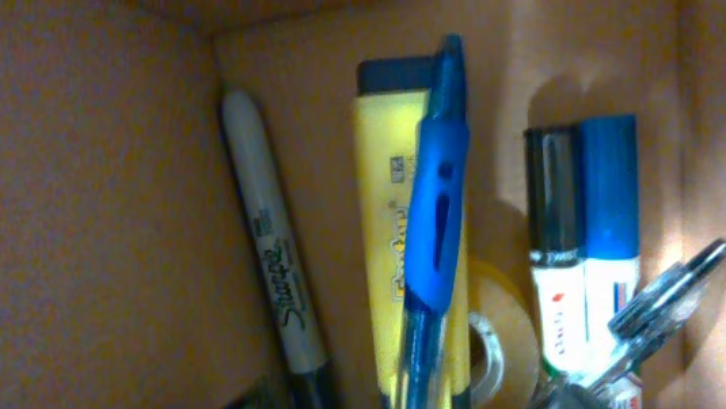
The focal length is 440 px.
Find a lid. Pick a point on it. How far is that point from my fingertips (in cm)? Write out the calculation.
Where the fingertips would meet: pixel (419, 405), depth ≈ 9.5 cm
Lid: pixel (607, 133), depth ≈ 11.0 cm
Ahead = object depth - fingertip depth = 11.0 - 9.5 = 1.5 cm
Right of the fingertips ≈ 4.7 cm
Down from the fingertips ≈ -6.2 cm
Distance = √(ahead² + right² + down²) = √(1.5² + 4.7² + (-6.2)²) = 7.9 cm
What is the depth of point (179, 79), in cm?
11.3
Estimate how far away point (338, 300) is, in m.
0.145
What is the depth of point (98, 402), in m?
0.078
